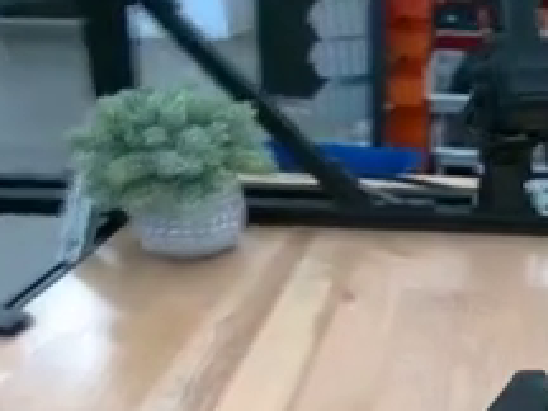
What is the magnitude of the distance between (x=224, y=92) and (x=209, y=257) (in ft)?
0.50

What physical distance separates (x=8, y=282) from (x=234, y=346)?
226 mm

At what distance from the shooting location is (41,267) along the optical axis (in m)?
0.74

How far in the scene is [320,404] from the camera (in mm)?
499

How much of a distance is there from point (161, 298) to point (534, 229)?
0.34 metres

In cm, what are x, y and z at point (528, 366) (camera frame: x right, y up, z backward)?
(16.9, -10.7, -52.0)

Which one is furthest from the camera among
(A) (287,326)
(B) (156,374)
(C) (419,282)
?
(C) (419,282)

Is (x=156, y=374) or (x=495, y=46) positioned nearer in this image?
(x=156, y=374)

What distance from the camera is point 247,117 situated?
28.45 inches

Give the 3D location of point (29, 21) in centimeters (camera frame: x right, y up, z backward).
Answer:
(-149.6, 115.7, -581.5)

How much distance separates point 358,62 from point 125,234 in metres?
2.25

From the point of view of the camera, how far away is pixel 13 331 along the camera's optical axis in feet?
2.04

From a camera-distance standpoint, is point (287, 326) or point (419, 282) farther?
point (419, 282)

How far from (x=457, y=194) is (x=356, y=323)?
279 mm

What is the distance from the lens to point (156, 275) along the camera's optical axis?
2.329 feet

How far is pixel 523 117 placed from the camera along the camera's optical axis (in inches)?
27.85

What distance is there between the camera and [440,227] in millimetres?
768

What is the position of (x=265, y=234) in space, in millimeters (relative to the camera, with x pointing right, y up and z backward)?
(-4, -28, -789)

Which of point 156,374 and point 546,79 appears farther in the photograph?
point 546,79

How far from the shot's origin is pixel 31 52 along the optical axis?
18.939 feet

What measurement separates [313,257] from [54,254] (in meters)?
0.23

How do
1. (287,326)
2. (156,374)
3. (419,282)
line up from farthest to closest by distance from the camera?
(419,282), (287,326), (156,374)

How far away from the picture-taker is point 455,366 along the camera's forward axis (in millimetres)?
528
